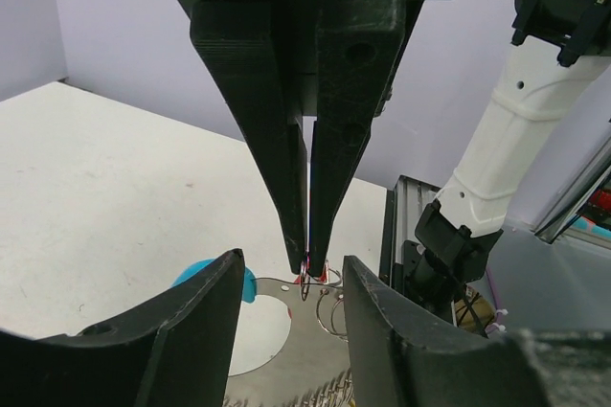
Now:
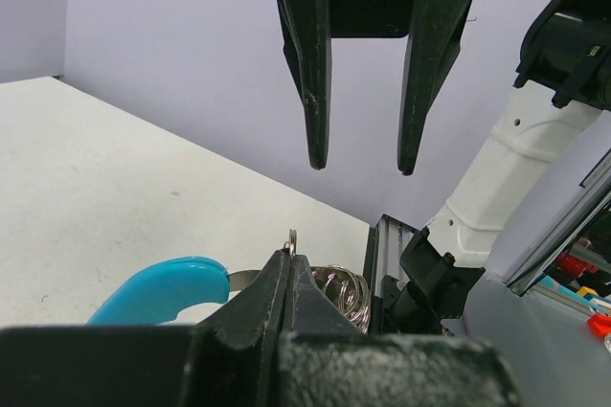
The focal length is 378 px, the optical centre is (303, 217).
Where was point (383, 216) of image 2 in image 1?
[401, 177]
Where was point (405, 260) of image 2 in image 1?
[420, 233]
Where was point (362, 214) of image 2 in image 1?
[378, 178]
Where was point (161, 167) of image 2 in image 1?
[173, 159]
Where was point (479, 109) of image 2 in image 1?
[491, 53]
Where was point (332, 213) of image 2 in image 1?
hidden
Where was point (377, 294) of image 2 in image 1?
[398, 261]
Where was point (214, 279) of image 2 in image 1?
moved
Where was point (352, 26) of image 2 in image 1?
moved
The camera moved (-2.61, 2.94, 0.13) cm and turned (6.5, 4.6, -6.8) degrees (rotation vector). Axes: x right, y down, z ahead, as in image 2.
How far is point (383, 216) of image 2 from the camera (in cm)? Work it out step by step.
Same point in image 1: (401, 177)
Lens distortion: small
With the camera's turn undone = (401, 177) rotated by (-6.5, -4.6, 6.8) degrees = (370, 230)
Parallax in y = 230 − 216 = 14 px
Pixels from centre = 230 − 217 = 13 px
Depth = (focal length × move down − pixels from centre × move ahead) / parallax = (378 × 2.94 − 13 × 0.13) / 14 = (1111.32 − 1.69) / 14 = 1109.63 / 14 = 79.3 cm
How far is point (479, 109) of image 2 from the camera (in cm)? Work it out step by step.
Same point in image 1: (491, 53)
Lens distortion: small
With the camera's turn undone = (491, 53) rotated by (-6.5, -4.6, 6.8) degrees = (463, 126)
Parallax in y = 126 − 109 = 17 px
Pixels from centre = 126 − 217 = -91 px
Depth = (focal length × move down − pixels from centre × move ahead) / parallax = (378 × 2.94 − (-91) × 0.13) / 17 = (1111.32 − (-11.83)) / 17 = 1123.15 / 17 = 66.1 cm
